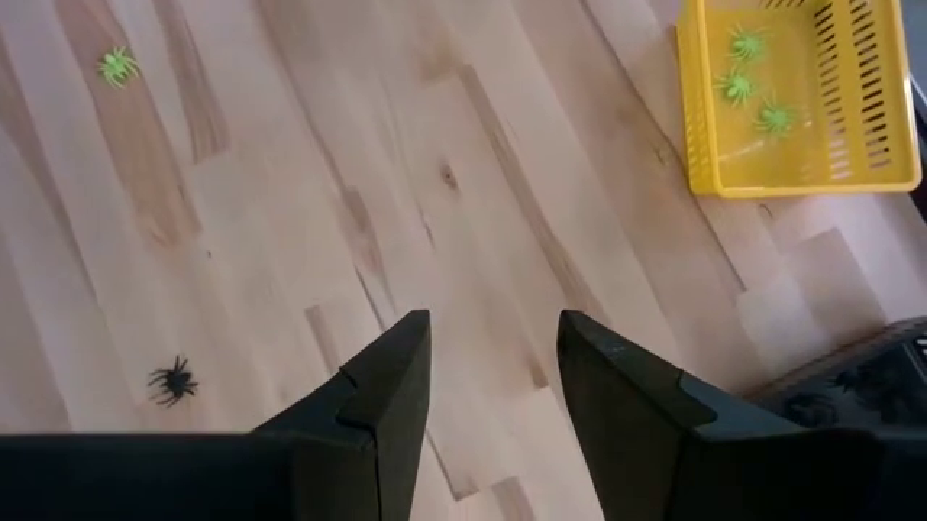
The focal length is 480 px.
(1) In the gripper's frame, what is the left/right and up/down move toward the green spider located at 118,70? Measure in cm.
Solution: left by 26, up by 7
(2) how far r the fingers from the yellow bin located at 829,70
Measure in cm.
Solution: 34
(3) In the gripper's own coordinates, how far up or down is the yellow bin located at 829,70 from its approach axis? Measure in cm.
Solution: up by 6
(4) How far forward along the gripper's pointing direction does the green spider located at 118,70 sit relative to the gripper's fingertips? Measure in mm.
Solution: 272
